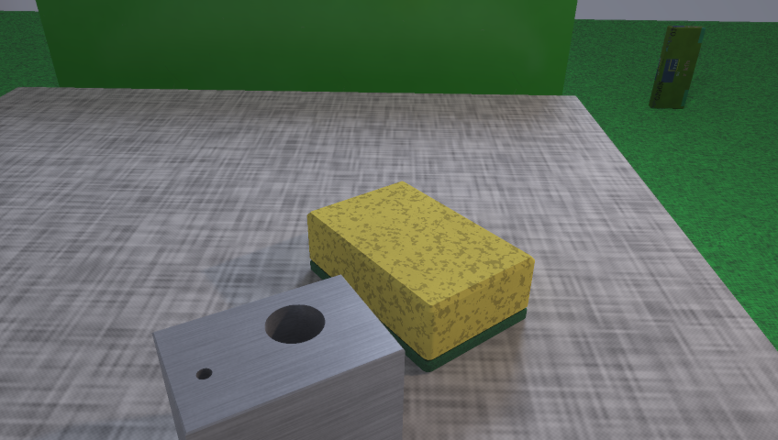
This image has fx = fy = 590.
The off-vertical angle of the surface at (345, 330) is 90 deg.
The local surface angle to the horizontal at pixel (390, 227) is 0 deg.
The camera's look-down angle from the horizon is 30 deg.
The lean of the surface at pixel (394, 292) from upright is 1 deg.
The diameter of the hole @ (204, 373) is 0.4 centimeters.
